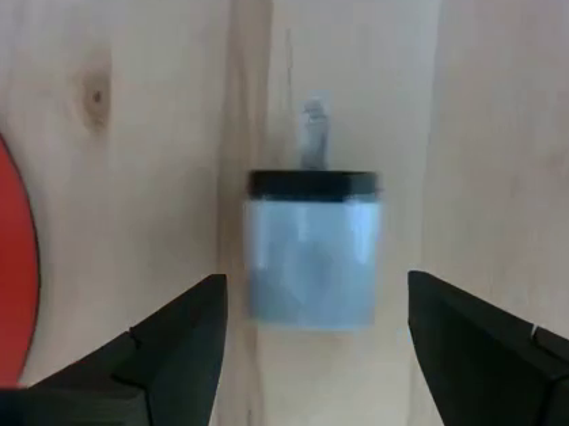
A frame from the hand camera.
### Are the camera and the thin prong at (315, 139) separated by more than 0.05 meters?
yep

